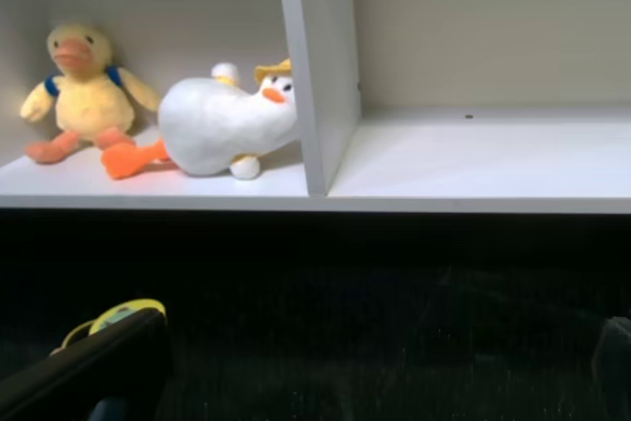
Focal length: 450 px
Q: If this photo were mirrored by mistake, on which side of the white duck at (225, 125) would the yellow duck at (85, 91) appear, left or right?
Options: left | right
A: right
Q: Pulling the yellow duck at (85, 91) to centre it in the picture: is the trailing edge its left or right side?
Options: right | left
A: left
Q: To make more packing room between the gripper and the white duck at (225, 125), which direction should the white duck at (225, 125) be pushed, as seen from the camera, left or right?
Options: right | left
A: left
